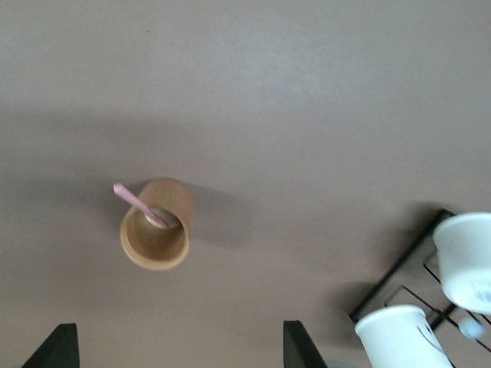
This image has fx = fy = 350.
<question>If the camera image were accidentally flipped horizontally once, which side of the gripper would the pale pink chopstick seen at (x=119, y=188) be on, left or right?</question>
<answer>Right.</answer>
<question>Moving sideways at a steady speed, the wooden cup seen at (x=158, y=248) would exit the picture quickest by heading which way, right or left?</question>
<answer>Left.</answer>
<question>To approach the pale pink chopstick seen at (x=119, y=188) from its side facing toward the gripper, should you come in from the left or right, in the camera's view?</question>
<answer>Right.</answer>
